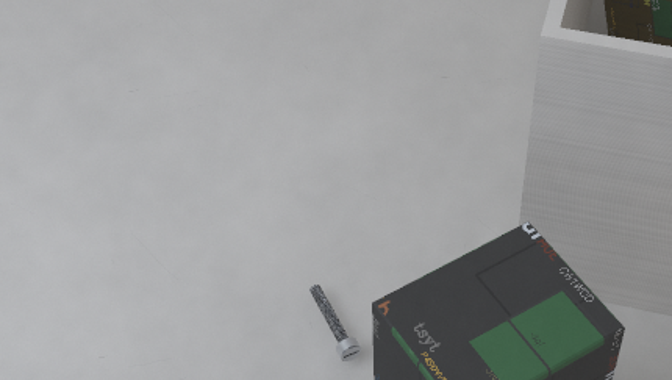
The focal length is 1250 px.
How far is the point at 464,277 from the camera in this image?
0.48 m

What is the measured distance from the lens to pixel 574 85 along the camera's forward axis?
0.52 m

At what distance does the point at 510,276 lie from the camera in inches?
19.09

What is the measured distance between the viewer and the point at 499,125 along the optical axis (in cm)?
70.7

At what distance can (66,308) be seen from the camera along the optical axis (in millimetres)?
637

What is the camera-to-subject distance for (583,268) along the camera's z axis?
0.61 metres

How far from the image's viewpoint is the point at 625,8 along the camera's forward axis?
0.68 metres
